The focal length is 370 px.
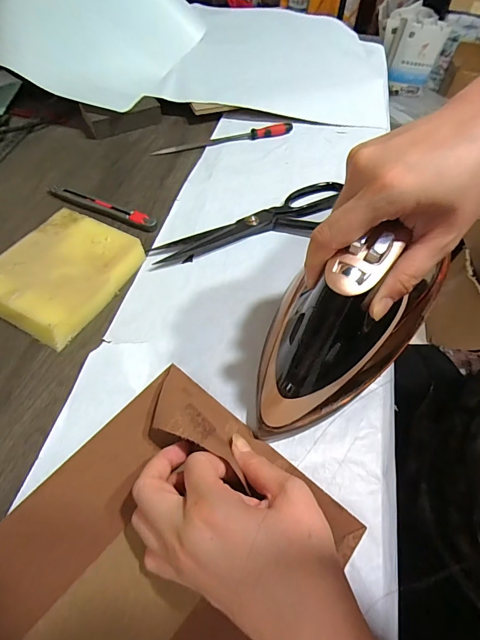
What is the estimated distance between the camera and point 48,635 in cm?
21.0

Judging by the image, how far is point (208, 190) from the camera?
439 mm

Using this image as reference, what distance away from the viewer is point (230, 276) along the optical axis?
376mm

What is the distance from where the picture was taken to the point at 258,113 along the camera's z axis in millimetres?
533

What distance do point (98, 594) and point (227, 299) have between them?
241 mm

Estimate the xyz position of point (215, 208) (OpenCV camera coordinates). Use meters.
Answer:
(-0.028, -0.127, 0.421)

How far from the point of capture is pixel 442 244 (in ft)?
0.70

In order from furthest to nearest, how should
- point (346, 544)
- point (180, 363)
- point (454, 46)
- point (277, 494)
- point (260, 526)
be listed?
point (454, 46)
point (180, 363)
point (346, 544)
point (277, 494)
point (260, 526)

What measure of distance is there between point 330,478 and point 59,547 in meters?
0.18

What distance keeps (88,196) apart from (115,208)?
39 mm

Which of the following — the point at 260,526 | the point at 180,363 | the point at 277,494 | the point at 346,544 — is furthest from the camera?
the point at 180,363

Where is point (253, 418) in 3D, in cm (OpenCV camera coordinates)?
(1.0, 7.8, 29.0)

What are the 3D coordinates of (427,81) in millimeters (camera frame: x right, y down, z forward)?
(1029, -1305, 2023)

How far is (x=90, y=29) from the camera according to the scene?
20.38 inches

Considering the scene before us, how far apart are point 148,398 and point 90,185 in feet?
0.93

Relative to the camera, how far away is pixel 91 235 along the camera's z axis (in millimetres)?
373

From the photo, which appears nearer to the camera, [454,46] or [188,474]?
[188,474]

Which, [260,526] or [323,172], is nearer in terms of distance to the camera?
[260,526]

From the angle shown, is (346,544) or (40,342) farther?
(40,342)

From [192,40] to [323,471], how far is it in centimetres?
68.9

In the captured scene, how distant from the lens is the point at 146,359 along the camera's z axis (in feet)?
1.03

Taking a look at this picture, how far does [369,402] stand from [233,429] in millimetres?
115

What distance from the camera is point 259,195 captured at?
1.457 feet
